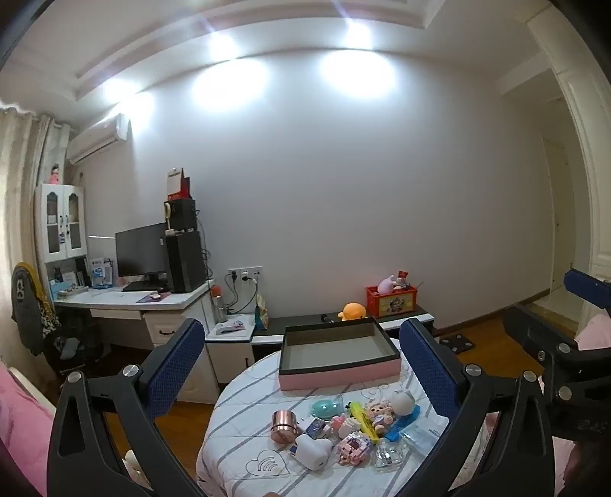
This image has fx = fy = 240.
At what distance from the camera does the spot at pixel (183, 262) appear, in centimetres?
129.0 cm

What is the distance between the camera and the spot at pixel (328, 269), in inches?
64.4 in

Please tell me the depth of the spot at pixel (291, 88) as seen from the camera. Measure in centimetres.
150.2 cm

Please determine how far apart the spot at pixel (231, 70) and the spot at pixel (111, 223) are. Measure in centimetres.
168.7 cm

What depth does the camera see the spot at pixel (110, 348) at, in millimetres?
1718 mm

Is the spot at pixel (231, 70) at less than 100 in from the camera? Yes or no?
Yes

